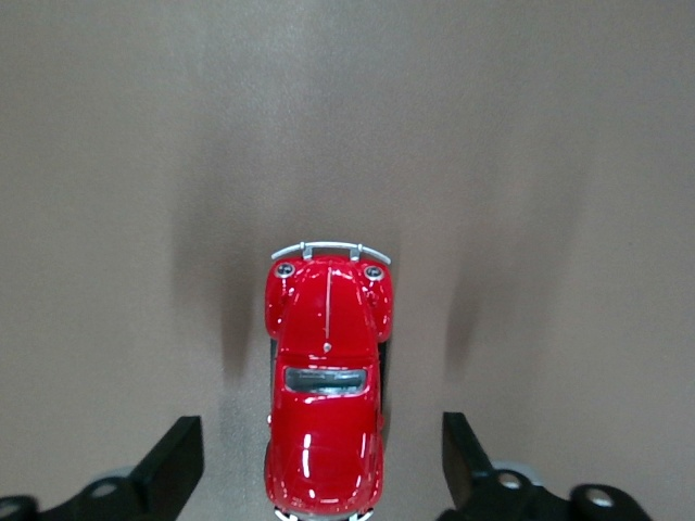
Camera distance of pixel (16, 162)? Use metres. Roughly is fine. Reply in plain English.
In camera coordinates, pixel (16, 162) has a depth of 0.15 m.

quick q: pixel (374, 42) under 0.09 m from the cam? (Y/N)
N

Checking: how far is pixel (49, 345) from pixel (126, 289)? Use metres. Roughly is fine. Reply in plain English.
In the real scene, pixel (49, 345) and pixel (126, 289) are separated by 0.04 m, point to point.

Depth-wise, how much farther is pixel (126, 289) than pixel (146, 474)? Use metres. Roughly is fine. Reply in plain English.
Pixel (126, 289) sits deeper in the scene than pixel (146, 474), by 0.05 m.

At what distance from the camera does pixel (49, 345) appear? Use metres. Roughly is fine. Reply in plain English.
Pixel (49, 345) sits 0.16 m from the camera.

